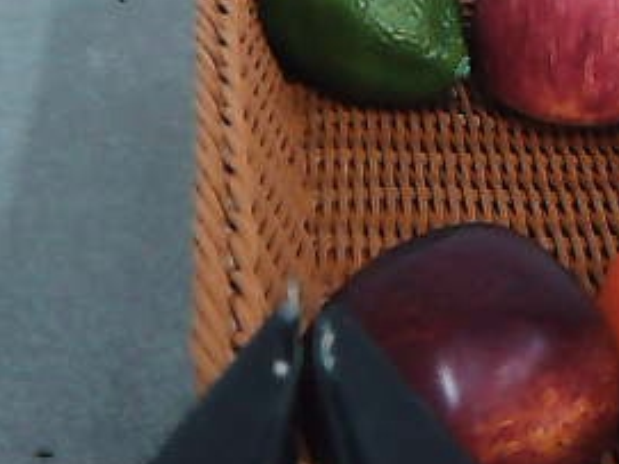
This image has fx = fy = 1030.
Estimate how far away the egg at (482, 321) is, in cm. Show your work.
Real span ≈ 5.7 cm
Opposite edges: (412, 240), (598, 453)
Span in pixels = sqrt((598 - 412)^2 + (453 - 240)^2) = 283 px
Distance from the camera = focal length * real span / span in pixels = 1030 * 5.7 / 283 = 20.7 cm
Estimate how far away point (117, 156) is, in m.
0.365
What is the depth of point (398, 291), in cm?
21.3
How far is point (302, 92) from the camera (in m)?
0.383
